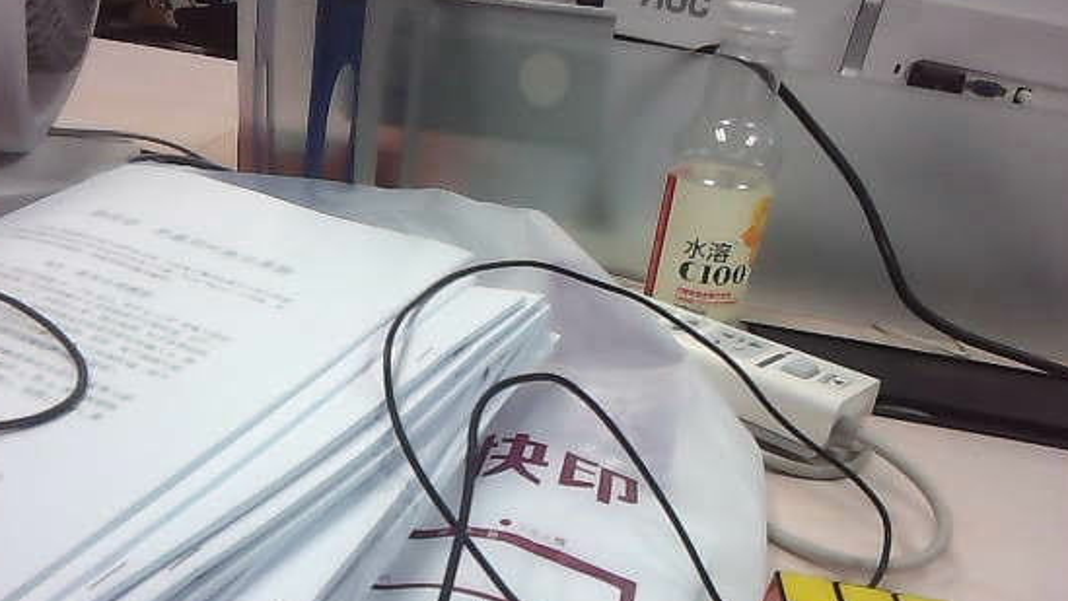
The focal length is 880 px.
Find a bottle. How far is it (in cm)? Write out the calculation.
Location: (718, 185)
Opposite edges: (686, 147), (775, 169)
Size in pixels = sqrt((775 - 686)**2 + (169 - 147)**2) = 92 px
Actual size ~ 5.3 cm
Distance = focal length * actual size / size in pixels = 880 * 5.3 / 92 = 50.7 cm
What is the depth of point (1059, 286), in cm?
63.3
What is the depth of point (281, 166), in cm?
54.9
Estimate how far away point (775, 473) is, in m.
0.455
